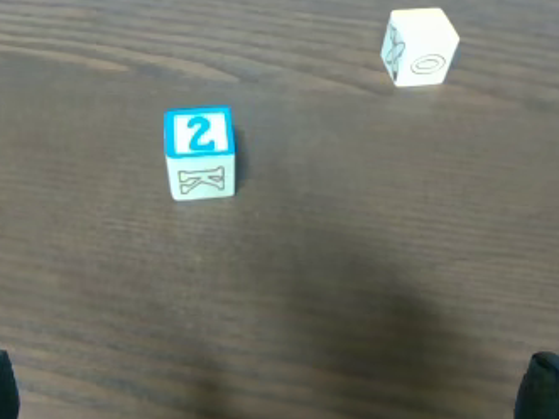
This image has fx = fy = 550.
the block near (200, 141) range from camera: 9.3 in.
breadth of the block near (200, 141): 1.2 in.
